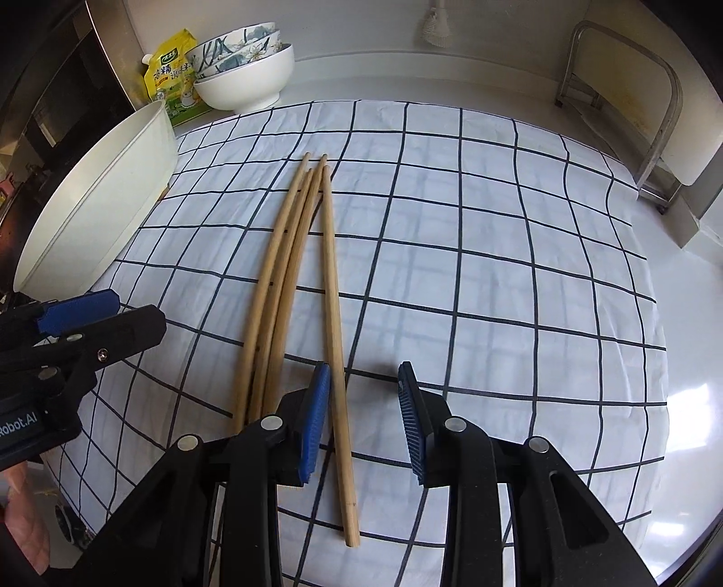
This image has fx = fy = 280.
The vector from the surface at (260, 402) to the surface at (147, 272) has a length of 150 millimeters.
The surface at (264, 248) has a depth from the camera of 167 millimeters.
Measured in 3D, the distance from the surface at (200, 387) to the surface at (264, 248) is 94 millimeters.
